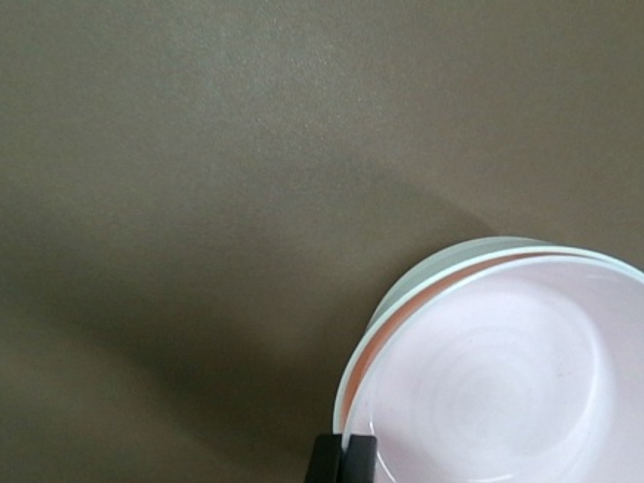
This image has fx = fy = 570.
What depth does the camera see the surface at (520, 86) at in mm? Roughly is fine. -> 216
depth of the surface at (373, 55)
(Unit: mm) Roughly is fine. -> 210
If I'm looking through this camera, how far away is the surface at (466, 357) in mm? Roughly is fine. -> 199
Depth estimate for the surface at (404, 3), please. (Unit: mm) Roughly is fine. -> 209
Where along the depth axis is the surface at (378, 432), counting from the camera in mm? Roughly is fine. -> 199
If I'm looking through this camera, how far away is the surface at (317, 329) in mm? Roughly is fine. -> 217
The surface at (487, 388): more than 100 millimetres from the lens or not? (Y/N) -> Y
